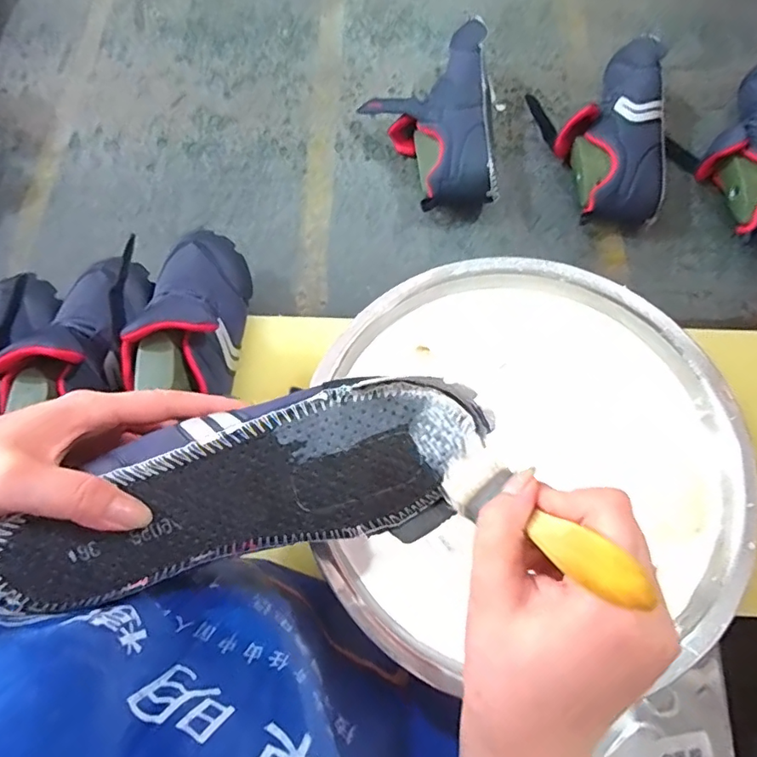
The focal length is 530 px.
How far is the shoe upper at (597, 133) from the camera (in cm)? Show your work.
Edge pixels: (633, 38), (632, 228)
Real size ≈ 23.3 cm
Apparent size = √((633 − 632)² + (228 − 38)²) = 190 px
Distance from the camera = focal length × real size / apparent size = 530 × 23.3 / 190 = 65.0 cm
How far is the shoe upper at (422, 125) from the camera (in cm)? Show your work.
Edge pixels: (468, 19), (467, 212)
Real size ≈ 23.8 cm
Apparent size = √((468 − 467)² + (212 − 19)²) = 193 px
Distance from the camera = focal length × real size / apparent size = 530 × 23.8 / 193 = 65.4 cm
